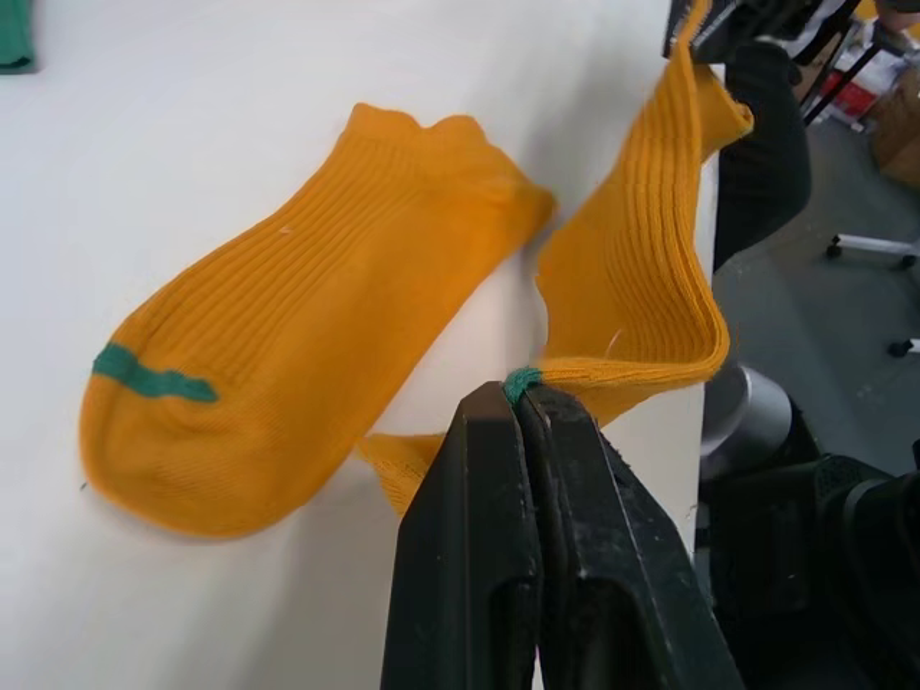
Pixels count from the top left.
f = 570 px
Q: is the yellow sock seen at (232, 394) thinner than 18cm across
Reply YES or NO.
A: YES
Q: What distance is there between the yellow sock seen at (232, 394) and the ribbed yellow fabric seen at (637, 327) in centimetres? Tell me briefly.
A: Straight line: 11.0cm.
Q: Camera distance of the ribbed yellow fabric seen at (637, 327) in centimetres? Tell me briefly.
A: 14.3cm or so.
